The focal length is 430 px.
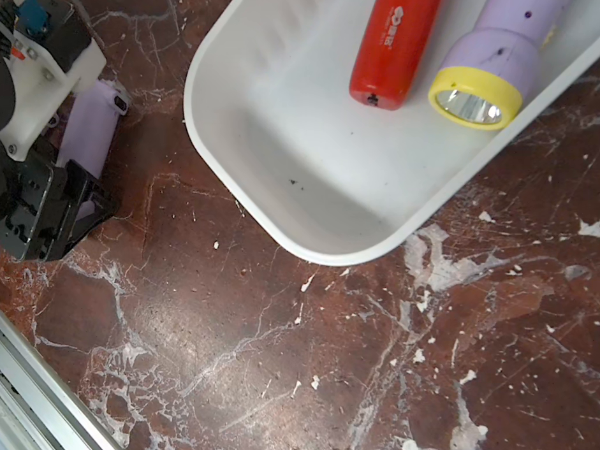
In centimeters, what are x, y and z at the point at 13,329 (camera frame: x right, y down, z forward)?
(-27.8, 9.4, 36.5)

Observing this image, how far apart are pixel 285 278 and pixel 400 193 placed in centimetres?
9.2

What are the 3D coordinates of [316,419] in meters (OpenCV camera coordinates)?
(0.010, 0.126, 0.295)

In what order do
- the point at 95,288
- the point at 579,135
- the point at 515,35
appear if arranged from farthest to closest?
the point at 95,288 → the point at 579,135 → the point at 515,35

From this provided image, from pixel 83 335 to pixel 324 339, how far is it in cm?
21.2

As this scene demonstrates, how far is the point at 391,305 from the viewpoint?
0.962ft

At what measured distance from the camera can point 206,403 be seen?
1.028 feet

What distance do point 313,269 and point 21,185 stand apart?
20.3 centimetres

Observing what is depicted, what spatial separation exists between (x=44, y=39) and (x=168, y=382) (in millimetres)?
242

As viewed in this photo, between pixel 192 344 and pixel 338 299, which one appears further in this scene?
pixel 192 344

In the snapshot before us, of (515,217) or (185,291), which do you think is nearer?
(515,217)

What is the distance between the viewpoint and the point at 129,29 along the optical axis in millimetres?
364

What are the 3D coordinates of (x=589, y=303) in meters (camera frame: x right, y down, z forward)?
(0.153, 0.042, 0.271)

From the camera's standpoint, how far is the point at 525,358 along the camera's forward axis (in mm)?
274

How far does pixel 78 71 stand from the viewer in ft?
0.883

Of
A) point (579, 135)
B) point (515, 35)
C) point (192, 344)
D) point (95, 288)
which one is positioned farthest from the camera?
point (95, 288)

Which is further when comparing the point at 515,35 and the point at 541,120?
the point at 541,120

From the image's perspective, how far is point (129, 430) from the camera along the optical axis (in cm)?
32.5

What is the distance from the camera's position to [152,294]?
0.333m

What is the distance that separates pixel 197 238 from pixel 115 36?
18.6cm

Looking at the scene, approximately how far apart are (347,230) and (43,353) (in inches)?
11.48

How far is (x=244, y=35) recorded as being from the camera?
28.7cm

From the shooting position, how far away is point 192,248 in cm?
32.9
